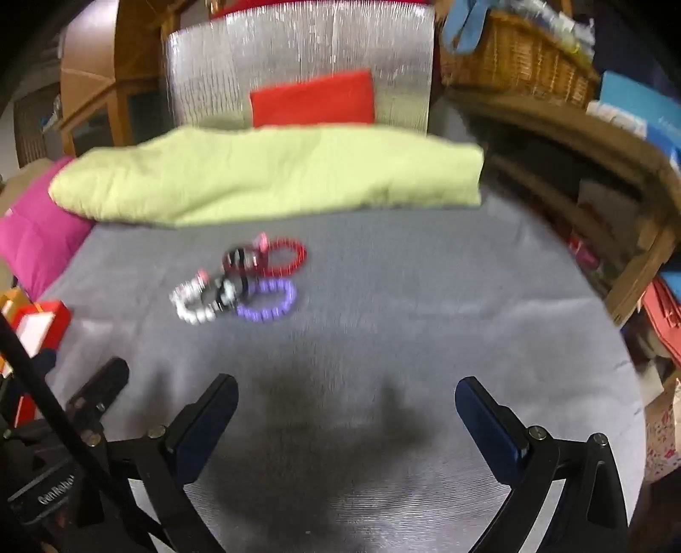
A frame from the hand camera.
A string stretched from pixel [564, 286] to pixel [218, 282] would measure 44 cm.
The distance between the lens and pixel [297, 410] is 17 cm.
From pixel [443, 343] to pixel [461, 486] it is 12 cm.
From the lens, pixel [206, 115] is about 71 cm away.
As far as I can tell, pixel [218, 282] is 26 cm from the camera.
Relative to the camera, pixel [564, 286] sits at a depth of 27 cm.
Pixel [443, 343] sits 21 cm from the camera.
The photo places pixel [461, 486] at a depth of 13 cm.
